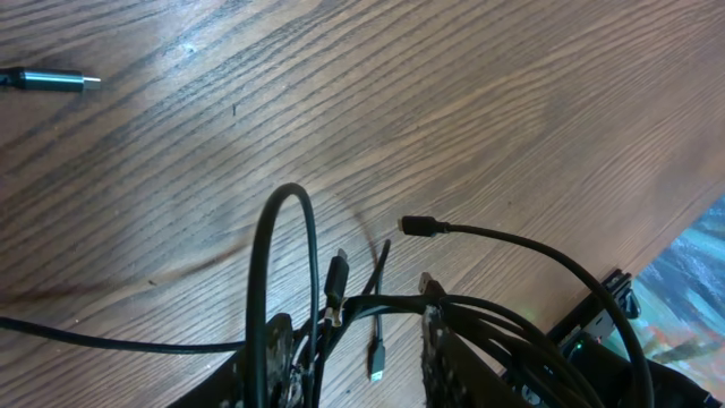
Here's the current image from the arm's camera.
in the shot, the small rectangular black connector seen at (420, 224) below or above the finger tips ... above
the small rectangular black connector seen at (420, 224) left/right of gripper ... right
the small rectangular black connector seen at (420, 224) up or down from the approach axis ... down
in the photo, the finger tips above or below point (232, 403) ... above
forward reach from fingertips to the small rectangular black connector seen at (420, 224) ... 8 inches
